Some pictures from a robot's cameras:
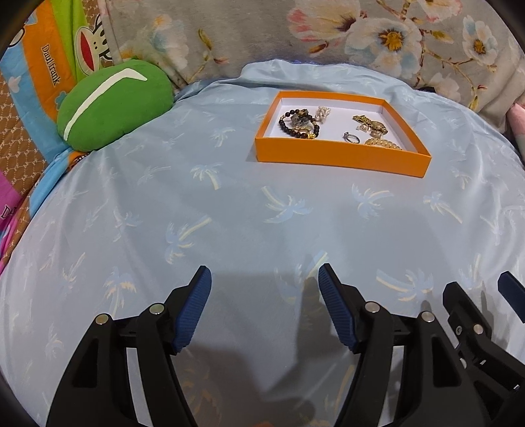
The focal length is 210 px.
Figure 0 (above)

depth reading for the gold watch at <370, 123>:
27.0 cm
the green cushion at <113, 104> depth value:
35.4 cm
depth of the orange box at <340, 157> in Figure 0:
20.1 cm
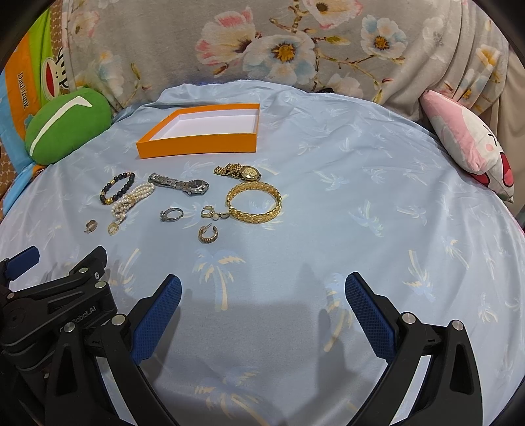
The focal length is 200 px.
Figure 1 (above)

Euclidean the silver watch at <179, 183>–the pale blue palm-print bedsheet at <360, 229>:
21.3 cm
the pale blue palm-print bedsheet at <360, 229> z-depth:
18.6 cm
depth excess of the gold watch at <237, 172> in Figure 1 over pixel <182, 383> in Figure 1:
15.3 cm
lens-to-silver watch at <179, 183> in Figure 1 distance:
23.1 cm
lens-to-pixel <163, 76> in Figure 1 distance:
46.6 cm
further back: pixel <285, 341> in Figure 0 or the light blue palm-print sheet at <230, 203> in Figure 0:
the light blue palm-print sheet at <230, 203> in Figure 0
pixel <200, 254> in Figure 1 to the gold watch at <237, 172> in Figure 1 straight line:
11.9 cm
